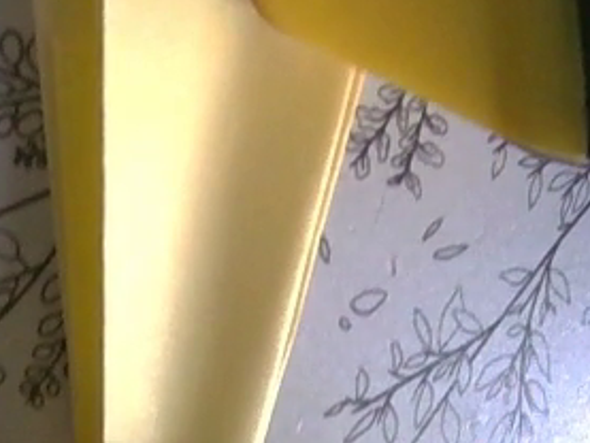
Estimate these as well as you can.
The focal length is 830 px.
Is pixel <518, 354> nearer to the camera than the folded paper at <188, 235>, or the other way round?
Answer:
That would be the folded paper at <188, 235>.
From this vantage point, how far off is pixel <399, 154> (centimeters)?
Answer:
The depth is 10.0 centimeters.
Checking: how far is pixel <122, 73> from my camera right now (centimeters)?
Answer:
7.7 centimeters.
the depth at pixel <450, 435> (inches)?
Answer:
It's about 4.4 inches away.
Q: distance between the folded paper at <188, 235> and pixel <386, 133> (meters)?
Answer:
Best guess: 0.029 meters.
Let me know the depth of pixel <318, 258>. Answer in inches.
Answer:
Close to 3.7 inches.
